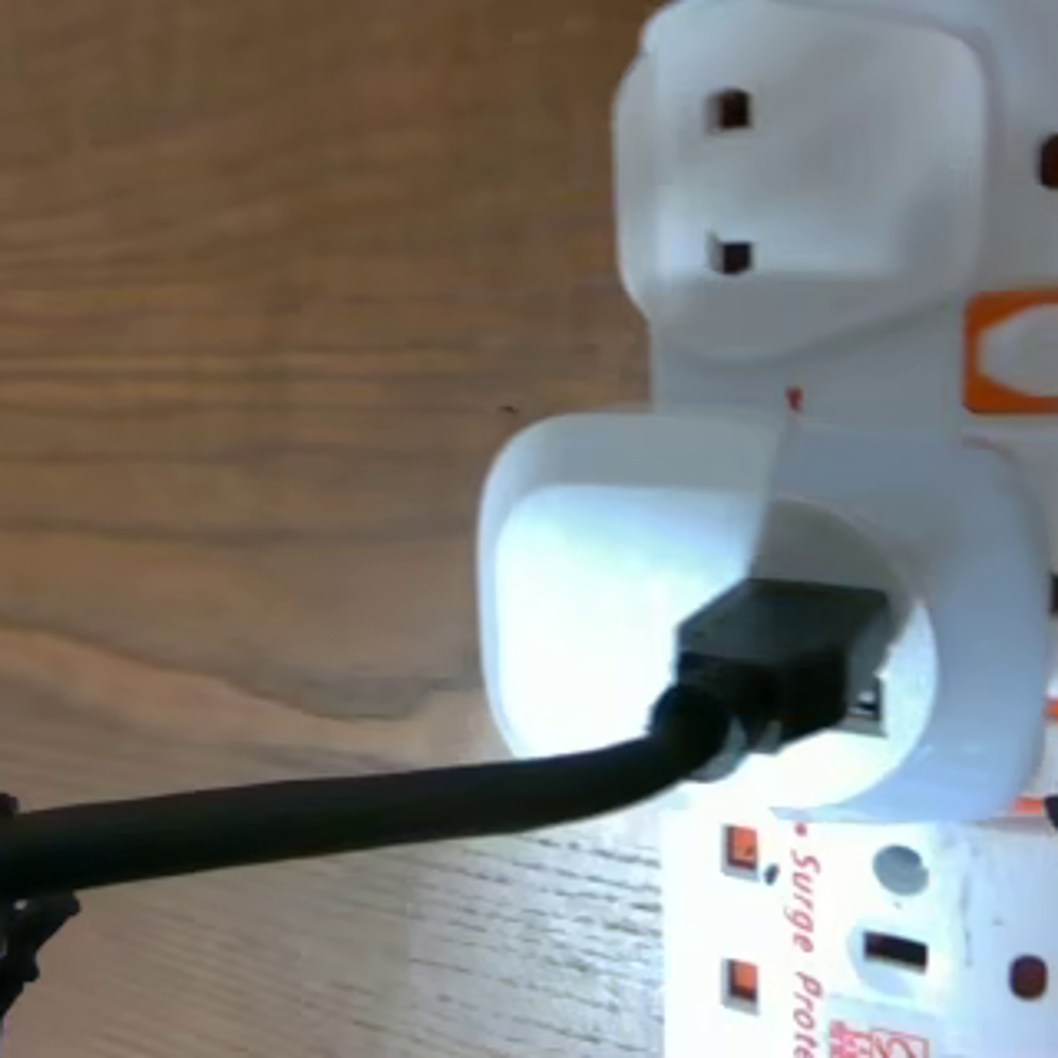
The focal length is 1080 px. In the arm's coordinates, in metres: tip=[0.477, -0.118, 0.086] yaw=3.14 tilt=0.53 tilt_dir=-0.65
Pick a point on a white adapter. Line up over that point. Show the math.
White adapter: pixel (897, 110)
Spot straight below the gripper: (644, 709)
Gap right in the image ≈ 0.024 m
Gap up in the image ≈ 0.074 m
Image right, in the arm's axes = (cos(yaw), sin(yaw)) = (cos(3.14), sin(3.14)) = (-1.000, 0.002)
Image up, in the arm's axes = (-sin(yaw), cos(yaw)) = (-0.002, -1.000)
Move = gap right * image right + gap up * image up = 0.024 * (-1.000, 0.002) + 0.074 * (-0.002, -1.000) = (-0.024, -0.074) m
New position = tip + move = (0.477, -0.118) + (-0.024, -0.074) = (0.453, -0.192) m
Distance to move = sqrt((-0.024)^2 + (-0.074)^2) = 0.078 m
Already lined up (within 0.02 m)? 0.078 >= 0.02, so no
